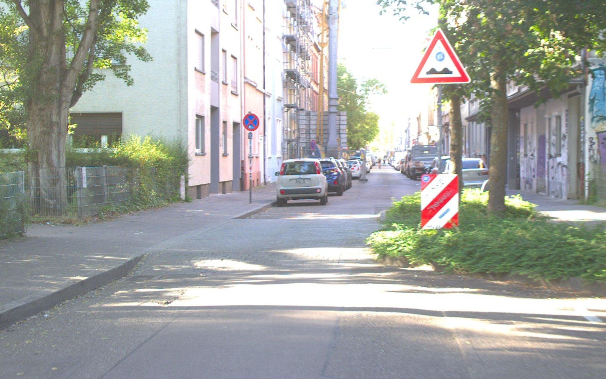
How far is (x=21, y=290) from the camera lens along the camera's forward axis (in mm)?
12188

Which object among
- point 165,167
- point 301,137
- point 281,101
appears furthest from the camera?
point 301,137

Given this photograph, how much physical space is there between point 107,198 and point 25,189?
550cm

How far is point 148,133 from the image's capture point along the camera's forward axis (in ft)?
112

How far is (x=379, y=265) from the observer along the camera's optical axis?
15285mm

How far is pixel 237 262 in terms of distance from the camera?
628 inches

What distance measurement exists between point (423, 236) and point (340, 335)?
597 centimetres

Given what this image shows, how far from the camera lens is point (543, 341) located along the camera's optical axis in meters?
9.34

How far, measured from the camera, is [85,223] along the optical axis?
884 inches

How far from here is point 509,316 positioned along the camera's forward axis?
10814 mm

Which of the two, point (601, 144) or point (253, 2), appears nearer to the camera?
point (601, 144)

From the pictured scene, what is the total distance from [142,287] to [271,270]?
2.13 meters

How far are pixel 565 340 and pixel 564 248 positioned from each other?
3.88 m

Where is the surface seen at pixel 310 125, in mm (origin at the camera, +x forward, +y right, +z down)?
(69123, 474, -4034)

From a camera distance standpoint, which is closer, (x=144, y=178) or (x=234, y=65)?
(x=144, y=178)

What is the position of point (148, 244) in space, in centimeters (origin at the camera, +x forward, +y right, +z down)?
(1844, -261, 92)

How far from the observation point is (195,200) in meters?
33.7

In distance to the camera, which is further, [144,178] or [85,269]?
[144,178]

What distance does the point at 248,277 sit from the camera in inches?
579

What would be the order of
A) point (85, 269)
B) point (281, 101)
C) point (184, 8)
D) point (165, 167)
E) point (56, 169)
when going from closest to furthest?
1. point (85, 269)
2. point (56, 169)
3. point (165, 167)
4. point (184, 8)
5. point (281, 101)

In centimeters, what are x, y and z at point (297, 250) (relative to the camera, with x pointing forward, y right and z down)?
(1702, -8, 94)

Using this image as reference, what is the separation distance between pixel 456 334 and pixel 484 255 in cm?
429

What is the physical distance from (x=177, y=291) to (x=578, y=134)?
23875 mm
